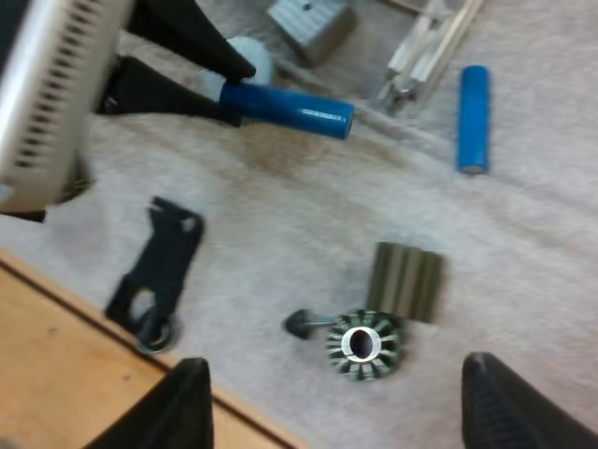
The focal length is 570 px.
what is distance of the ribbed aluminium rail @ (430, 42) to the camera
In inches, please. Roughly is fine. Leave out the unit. 14
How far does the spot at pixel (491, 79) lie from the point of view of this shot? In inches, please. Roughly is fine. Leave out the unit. 14
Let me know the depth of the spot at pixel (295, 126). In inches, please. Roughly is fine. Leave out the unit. 11
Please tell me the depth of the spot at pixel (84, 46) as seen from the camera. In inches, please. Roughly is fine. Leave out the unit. 6
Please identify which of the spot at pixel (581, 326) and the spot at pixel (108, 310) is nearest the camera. spot at pixel (581, 326)
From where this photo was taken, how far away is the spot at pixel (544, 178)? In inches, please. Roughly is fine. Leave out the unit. 13
